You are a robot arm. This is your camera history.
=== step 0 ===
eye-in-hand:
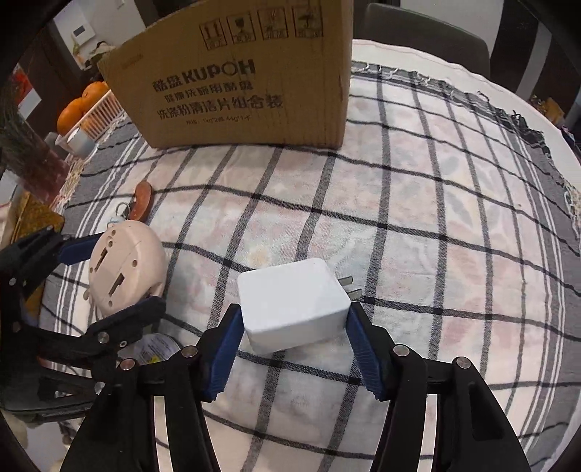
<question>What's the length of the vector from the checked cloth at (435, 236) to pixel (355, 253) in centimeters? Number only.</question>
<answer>6.9</answer>
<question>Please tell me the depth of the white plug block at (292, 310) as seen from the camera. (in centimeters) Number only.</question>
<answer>11.1</answer>
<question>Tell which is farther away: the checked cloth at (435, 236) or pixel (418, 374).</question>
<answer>checked cloth at (435, 236)</answer>
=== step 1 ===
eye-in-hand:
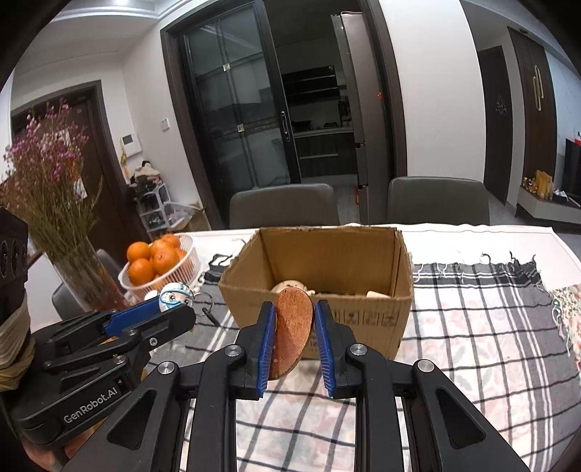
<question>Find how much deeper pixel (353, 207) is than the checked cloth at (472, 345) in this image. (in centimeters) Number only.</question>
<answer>208.0</answer>
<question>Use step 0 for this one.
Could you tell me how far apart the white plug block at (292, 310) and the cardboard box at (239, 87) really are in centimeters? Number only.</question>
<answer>16.4</answer>
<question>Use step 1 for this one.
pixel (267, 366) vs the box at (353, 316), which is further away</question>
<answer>box at (353, 316)</answer>
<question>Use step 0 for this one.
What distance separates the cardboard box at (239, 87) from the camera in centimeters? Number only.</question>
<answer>13.6</answer>
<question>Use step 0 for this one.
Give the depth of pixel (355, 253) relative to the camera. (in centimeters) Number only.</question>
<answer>15.3</answer>
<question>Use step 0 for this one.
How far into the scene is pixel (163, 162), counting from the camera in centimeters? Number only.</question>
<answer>21.6</answer>
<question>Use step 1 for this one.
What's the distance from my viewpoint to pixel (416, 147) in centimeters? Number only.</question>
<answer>110.0</answer>
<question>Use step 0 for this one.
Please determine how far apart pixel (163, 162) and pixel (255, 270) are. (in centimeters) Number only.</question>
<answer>19.4</answer>
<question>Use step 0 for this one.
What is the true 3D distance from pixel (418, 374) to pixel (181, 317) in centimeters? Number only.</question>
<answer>15.9</answer>
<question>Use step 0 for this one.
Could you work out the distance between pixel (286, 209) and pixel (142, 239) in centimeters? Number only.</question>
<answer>10.7</answer>
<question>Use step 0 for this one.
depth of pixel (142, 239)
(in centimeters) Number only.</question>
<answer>11.3</answer>
